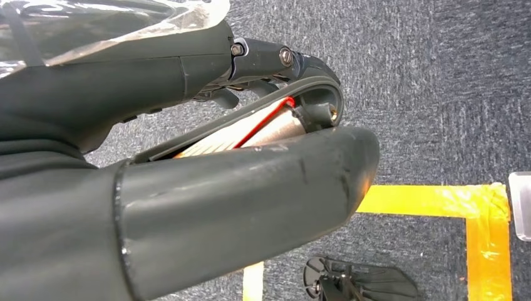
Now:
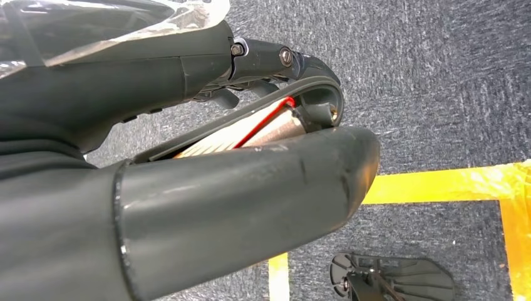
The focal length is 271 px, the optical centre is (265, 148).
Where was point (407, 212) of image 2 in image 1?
[382, 223]
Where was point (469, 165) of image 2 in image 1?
[442, 183]
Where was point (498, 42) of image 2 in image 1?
[479, 69]
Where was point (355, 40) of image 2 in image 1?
[347, 50]
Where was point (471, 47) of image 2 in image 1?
[455, 71]
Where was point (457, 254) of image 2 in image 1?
[423, 266]
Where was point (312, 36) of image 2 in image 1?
[306, 40]
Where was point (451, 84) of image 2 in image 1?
[433, 104]
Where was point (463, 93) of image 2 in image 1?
[444, 114]
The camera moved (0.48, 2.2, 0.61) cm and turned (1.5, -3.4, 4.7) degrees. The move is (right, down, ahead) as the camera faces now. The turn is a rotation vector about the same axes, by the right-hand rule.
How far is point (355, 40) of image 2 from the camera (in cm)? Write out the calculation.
In image 1: (347, 50)
Lens distortion: small
With the camera's turn undone = (347, 50) rotated by (-1.5, 3.4, -4.7) degrees = (356, 49)
Shift in y = 49 - 40 = 9 px, too small to triangulate
Depth by eye ≈ 72.0 cm
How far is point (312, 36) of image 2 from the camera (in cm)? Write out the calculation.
In image 1: (306, 40)
Lens distortion: small
With the camera's turn undone = (306, 40) rotated by (-1.5, 3.4, -4.7) degrees = (313, 43)
Shift in y = 43 - 36 = 7 px, too small to triangulate
Depth by eye ≈ 79.1 cm
